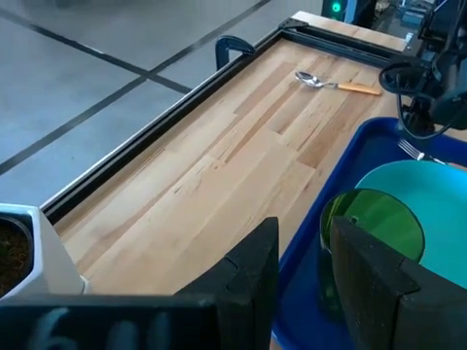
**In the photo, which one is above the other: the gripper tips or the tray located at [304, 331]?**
The gripper tips.

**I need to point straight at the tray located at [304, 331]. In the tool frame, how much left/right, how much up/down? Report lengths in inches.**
Right 0.7 inches, then down 9.4 inches.

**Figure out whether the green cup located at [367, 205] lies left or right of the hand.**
Right.

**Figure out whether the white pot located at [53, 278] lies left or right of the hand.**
Left.

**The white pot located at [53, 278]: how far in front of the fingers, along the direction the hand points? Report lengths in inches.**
About 5.8 inches.

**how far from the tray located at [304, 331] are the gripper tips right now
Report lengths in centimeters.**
About 30.4 centimeters.

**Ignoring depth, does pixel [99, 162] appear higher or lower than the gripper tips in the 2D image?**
Higher.

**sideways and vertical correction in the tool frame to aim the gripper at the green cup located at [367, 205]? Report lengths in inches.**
Right 3.1 inches, then down 3.3 inches.

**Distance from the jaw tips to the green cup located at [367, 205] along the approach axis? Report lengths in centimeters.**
About 19.9 centimeters.

